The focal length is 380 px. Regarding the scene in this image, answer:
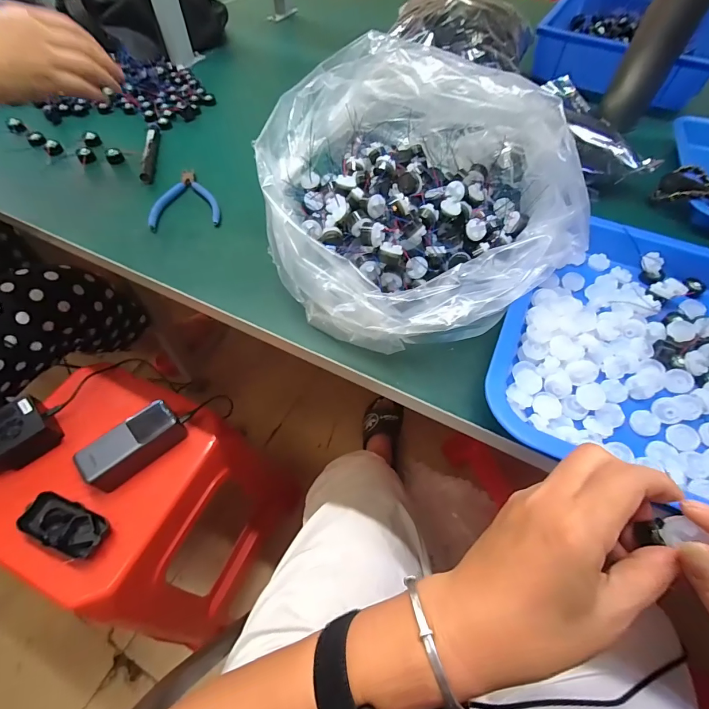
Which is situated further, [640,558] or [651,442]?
[651,442]

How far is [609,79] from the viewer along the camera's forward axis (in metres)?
0.597

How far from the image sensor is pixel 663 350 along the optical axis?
0.338m

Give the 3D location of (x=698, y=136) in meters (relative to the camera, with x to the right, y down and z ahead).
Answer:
(0.538, -0.341, 0.598)

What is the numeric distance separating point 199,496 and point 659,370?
591 millimetres

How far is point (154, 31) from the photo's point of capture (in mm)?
699

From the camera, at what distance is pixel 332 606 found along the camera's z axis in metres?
0.422

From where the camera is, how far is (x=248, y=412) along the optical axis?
1298mm

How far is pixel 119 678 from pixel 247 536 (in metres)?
0.408

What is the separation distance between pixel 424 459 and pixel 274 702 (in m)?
0.876

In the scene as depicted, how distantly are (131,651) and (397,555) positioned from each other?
29.33 inches

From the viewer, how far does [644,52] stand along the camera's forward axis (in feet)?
1.748

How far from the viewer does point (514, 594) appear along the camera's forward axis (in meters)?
0.182

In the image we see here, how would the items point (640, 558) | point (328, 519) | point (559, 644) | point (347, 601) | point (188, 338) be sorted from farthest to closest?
point (188, 338) → point (328, 519) → point (347, 601) → point (640, 558) → point (559, 644)

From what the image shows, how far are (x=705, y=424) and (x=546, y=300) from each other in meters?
0.156

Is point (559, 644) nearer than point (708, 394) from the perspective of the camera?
Yes

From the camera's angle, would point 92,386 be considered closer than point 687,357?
No

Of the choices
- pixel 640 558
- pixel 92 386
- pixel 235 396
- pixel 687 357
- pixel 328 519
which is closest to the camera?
pixel 640 558

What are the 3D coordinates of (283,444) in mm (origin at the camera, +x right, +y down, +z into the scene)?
(-195, 248, 1048)

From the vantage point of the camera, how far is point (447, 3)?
1.797 ft

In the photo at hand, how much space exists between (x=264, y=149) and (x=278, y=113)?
0.051 metres

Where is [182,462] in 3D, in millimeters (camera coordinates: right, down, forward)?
(-253, 159, 562)

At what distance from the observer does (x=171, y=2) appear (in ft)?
2.127
